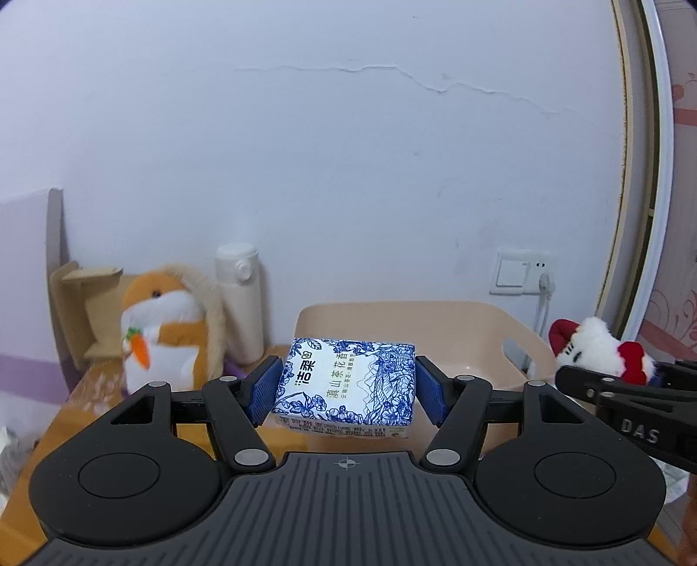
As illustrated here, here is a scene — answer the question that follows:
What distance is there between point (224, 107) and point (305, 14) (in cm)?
19.3

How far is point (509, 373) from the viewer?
0.405m

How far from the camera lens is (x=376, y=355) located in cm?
13.4

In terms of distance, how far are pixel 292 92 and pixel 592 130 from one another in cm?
61.8

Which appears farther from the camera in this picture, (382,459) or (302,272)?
(302,272)

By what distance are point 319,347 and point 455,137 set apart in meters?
0.465

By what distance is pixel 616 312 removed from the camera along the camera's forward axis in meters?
0.664

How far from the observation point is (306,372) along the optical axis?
5.09 inches

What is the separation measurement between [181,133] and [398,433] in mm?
482

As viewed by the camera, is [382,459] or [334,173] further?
[334,173]

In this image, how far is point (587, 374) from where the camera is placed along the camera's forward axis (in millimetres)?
145

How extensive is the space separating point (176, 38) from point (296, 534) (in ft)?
1.885

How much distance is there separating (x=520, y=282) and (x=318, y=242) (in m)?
0.403

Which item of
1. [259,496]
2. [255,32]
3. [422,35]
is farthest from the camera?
[422,35]

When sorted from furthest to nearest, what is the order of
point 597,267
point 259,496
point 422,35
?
point 597,267
point 422,35
point 259,496

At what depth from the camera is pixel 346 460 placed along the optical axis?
0.199 ft

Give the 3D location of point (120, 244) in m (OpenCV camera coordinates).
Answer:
(-0.372, -0.068, 0.438)

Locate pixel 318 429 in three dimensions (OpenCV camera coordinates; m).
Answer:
(-0.011, 0.058, 0.122)

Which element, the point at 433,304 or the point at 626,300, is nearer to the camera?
the point at 433,304

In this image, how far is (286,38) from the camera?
37.4 centimetres

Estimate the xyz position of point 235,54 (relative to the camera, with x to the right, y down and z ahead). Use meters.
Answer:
(-0.164, -0.342, 0.371)

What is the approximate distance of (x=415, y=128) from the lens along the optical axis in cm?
45.6

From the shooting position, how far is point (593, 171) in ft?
1.730
